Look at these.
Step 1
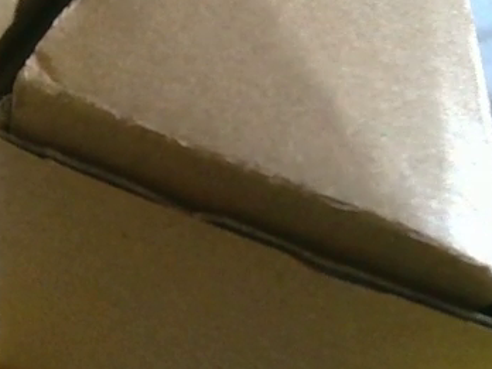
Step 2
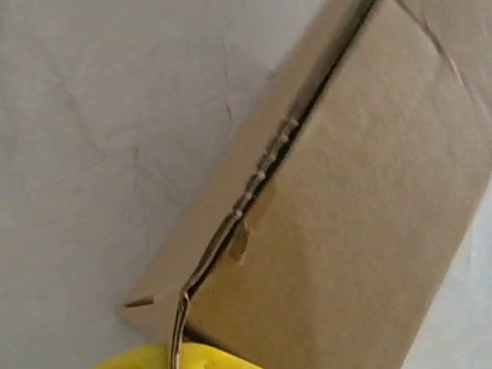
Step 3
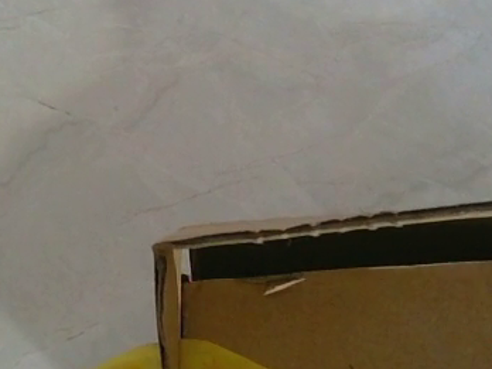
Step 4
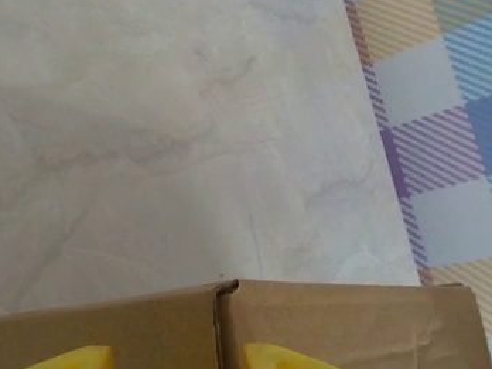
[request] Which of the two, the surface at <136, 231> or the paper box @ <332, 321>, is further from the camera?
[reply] the surface at <136, 231>
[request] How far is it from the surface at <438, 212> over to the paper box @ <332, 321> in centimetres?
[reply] around 59.5 cm
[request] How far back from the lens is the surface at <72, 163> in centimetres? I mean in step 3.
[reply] around 26.4 cm
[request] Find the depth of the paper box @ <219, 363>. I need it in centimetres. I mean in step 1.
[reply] around 6.0 cm
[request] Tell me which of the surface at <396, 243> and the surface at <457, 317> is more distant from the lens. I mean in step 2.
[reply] the surface at <457, 317>
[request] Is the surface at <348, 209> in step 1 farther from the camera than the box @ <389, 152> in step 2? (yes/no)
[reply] no
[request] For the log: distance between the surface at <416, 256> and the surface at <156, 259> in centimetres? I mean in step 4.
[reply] around 47.7 cm
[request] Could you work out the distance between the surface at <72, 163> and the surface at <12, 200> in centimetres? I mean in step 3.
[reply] around 3.4 cm
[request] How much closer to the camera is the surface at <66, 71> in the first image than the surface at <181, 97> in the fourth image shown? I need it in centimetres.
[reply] 31.7 cm
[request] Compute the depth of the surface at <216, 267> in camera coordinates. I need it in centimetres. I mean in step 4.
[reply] around 34.6 cm
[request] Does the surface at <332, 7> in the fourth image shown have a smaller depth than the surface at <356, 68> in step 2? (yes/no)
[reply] no
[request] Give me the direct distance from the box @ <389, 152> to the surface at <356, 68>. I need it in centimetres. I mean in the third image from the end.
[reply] around 2.1 cm
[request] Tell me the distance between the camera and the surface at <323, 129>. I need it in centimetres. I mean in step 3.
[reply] around 29.7 cm
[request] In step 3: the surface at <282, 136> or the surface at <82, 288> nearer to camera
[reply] the surface at <82, 288>
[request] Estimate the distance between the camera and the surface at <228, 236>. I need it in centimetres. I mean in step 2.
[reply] around 11.8 cm
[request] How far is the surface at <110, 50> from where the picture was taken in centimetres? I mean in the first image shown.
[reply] around 4.7 cm
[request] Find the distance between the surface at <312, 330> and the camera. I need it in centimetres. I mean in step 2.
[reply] around 12.3 cm
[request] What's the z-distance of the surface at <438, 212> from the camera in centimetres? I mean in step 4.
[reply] around 69.3 cm
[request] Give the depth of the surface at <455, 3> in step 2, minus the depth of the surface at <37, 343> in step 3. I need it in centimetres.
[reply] -8.3 cm
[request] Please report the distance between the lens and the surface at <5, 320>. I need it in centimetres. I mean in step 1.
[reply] around 6.3 cm
